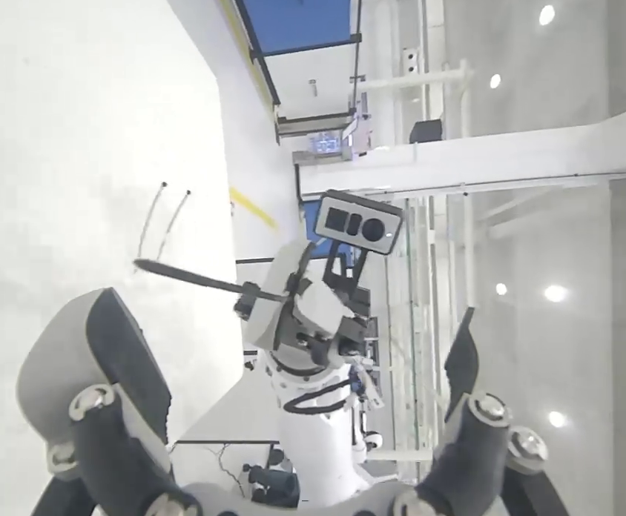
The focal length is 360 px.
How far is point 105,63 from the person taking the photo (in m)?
0.336

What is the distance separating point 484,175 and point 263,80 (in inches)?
81.62

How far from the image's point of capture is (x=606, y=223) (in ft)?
9.693

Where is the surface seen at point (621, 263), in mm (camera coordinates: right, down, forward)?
(2465, 44, 2821)

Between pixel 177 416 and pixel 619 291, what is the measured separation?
140.87 inches

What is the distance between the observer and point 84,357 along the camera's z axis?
0.271 ft

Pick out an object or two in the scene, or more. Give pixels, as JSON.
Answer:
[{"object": "zip tie", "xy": [150, 215]}]

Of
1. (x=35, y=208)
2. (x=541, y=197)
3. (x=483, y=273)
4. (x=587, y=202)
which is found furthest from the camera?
(x=483, y=273)

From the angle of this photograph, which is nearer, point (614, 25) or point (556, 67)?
point (614, 25)

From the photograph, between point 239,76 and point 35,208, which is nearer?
point 35,208

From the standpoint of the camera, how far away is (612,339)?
287.8cm

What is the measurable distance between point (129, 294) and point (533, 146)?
3284mm

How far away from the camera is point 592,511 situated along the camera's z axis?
296.1 cm

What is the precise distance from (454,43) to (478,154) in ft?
8.441

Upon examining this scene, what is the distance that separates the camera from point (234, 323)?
2.286 ft

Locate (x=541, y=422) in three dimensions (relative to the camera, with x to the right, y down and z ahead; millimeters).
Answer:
(2486, 1780, 3660)

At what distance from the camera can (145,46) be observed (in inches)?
15.86

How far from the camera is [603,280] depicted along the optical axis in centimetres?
297.6
